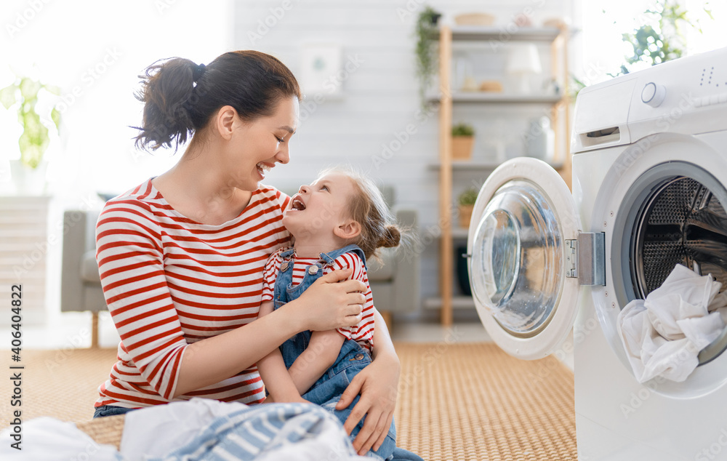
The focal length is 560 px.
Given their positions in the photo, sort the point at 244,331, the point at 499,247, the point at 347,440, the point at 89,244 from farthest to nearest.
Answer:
the point at 89,244 > the point at 499,247 > the point at 244,331 > the point at 347,440

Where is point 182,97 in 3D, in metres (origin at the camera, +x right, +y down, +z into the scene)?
(-0.33, -0.24, 1.04)

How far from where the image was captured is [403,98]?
12.4 feet

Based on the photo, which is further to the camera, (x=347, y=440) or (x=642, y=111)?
(x=642, y=111)

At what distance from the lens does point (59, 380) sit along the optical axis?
236 centimetres

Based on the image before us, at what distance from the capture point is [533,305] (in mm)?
1302

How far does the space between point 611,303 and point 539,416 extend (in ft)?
2.78

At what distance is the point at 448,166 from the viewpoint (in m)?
3.52

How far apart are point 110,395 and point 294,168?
2.88 metres

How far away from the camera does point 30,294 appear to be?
3545 millimetres

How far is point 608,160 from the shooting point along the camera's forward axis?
113 cm

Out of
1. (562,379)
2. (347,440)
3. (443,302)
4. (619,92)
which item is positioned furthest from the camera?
(443,302)

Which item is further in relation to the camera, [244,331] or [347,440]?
[244,331]

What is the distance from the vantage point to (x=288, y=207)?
119 cm

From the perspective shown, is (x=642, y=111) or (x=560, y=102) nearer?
(x=642, y=111)

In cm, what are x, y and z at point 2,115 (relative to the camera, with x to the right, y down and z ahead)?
(-221, -71, 347)

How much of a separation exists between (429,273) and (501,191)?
2.45 m

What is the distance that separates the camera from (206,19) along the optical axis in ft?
12.7

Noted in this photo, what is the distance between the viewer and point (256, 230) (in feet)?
3.70

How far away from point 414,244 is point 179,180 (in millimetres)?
2394

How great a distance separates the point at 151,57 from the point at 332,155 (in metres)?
1.39

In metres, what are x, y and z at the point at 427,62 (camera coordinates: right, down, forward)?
(0.41, -1.07, 3.62)

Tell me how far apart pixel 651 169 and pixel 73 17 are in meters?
3.83
